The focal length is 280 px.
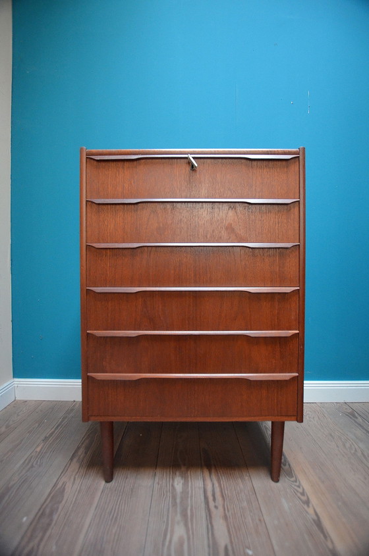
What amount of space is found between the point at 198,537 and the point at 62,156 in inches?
62.3

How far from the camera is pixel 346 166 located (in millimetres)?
1423

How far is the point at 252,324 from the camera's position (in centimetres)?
86

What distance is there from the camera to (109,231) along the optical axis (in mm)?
859

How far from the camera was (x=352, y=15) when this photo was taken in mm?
1385

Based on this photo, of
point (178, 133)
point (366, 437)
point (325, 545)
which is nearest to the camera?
point (325, 545)

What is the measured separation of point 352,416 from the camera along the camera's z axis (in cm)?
133

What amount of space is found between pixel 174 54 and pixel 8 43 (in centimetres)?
81

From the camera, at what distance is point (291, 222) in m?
0.85

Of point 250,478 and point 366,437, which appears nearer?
point 250,478

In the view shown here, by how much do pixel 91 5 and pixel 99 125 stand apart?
572 millimetres

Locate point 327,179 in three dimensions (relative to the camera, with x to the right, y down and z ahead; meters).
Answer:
(0.71, -0.49, 1.42)

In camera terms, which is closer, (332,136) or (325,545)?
(325,545)

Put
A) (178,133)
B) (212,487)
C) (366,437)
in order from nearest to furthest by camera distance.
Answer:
1. (212,487)
2. (366,437)
3. (178,133)

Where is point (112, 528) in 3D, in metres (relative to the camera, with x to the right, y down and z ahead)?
(-0.19, 0.66, 0.76)

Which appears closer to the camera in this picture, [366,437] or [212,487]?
[212,487]

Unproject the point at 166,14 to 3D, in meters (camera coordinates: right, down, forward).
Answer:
(-0.09, -1.28, 1.38)

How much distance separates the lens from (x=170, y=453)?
1.07 metres

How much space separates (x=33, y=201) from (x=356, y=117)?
1666 mm

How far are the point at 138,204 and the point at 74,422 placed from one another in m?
1.03

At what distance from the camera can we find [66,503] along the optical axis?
839 mm

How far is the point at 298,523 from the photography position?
773mm

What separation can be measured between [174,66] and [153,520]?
5.92 feet
